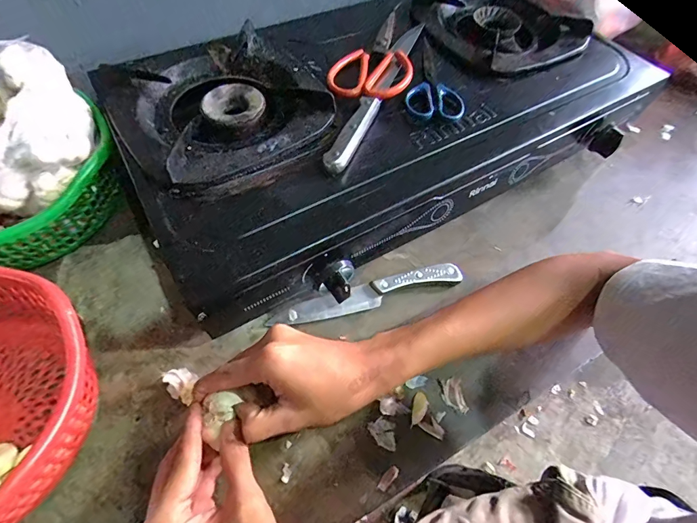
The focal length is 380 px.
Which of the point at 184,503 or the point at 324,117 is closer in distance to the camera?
the point at 184,503

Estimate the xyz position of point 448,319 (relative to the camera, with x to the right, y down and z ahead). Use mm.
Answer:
(90, 51, 335)

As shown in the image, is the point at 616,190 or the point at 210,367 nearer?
the point at 210,367

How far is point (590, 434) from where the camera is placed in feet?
3.455

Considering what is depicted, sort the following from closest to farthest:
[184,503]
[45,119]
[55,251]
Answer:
[184,503]
[45,119]
[55,251]

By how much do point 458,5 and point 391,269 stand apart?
0.409m

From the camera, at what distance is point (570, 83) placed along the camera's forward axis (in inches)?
18.83

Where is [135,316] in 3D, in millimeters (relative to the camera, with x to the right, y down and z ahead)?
(-213, 55, 395)

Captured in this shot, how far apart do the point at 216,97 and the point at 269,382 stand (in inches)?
12.46

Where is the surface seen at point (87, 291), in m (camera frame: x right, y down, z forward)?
(-0.269, 0.031, 0.408)

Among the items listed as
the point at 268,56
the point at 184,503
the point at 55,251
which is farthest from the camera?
the point at 268,56

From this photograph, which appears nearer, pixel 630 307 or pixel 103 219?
pixel 630 307

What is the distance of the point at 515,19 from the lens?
527mm

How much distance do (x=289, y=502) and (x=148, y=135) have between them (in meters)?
0.366

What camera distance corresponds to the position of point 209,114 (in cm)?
40.8

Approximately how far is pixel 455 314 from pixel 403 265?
10.4 cm

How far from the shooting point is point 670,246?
17.75 inches

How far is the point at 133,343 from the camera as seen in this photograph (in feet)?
1.248

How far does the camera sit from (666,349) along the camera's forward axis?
244 millimetres

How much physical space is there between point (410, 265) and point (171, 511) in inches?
11.66

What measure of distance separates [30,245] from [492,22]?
0.625 metres

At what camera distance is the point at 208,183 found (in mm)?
362

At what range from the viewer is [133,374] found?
365 millimetres
